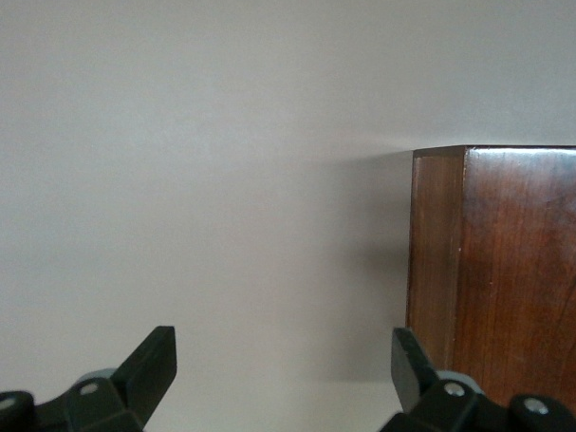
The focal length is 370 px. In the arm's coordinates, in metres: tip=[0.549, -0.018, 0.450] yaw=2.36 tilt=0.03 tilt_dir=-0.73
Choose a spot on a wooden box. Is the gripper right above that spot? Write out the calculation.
Wooden box: pixel (507, 308)
Going straight down, the gripper lands at: (308, 221)
Error right in the picture ≈ 0.227 m
Error up in the picture ≈ -0.077 m
Picture right, in the arm's axes = (cos(yaw), sin(yaw)) = (cos(2.36), sin(2.36)) = (-0.710, 0.704)
Picture up, in the arm's axes = (-sin(yaw), cos(yaw)) = (-0.704, -0.710)
Move = error right × picture right + error up × picture up = 0.227 × (-0.710, 0.704) + (-0.077) × (-0.704, -0.710) = (-0.107, 0.214) m
Goal = tip + move = (0.549, -0.018) + (-0.107, 0.214) = (0.442, 0.196) m
Length of the move = √((-0.107)² + 0.214²) = 0.239 m
Lined up (within 0.02 m)? 0.239 ≥ 0.02, so no
